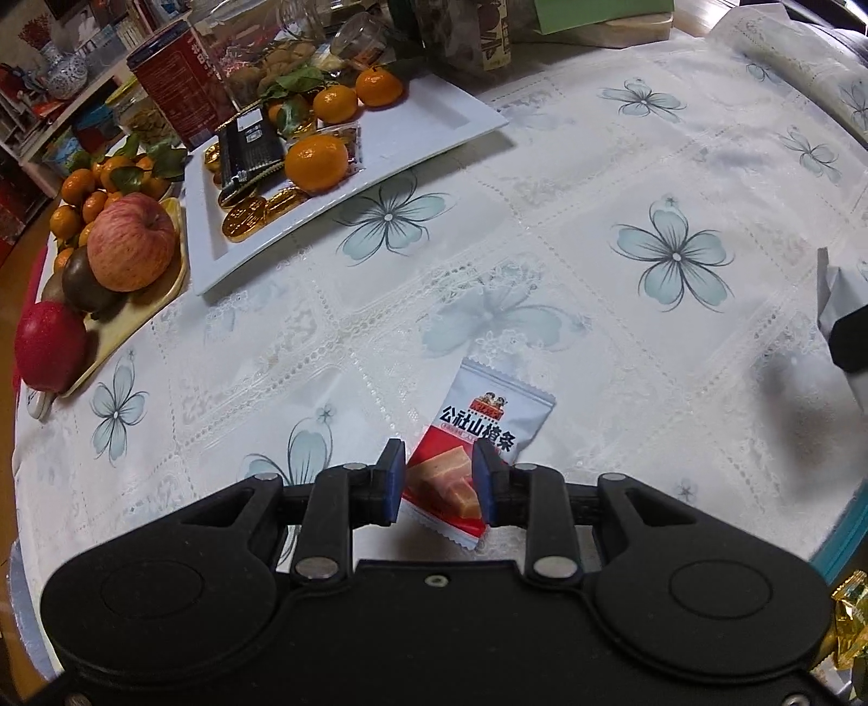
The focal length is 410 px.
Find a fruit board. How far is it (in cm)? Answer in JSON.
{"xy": [107, 334], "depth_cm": 26.8}
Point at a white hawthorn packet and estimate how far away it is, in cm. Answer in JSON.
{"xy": [489, 405], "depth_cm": 18.4}
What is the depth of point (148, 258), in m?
0.241
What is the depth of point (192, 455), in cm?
20.8
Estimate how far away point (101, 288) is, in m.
0.249
